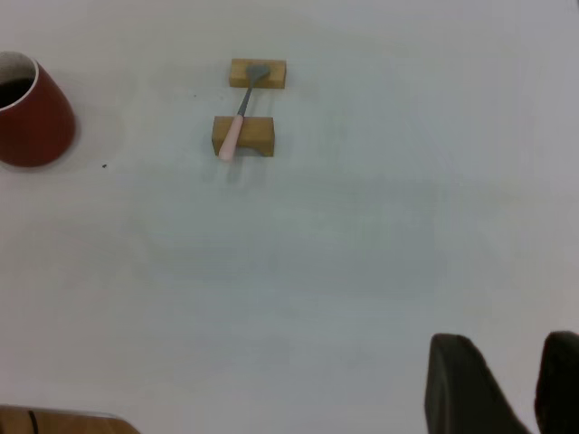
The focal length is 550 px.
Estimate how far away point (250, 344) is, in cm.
48.2
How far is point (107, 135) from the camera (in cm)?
58.9
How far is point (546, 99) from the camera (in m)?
0.611
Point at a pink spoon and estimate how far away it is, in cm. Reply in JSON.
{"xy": [233, 136], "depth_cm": 55.5}
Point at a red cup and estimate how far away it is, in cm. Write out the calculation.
Position in the image: (32, 118)
Opposite edges: (38, 63), (38, 165)
Size in pixels = 165 − 63 = 102 px
Actual size ≈ 10.2 cm
Depth = focal length × actual size / size in pixels = 550 × 10.2 / 102 = 55.0 cm
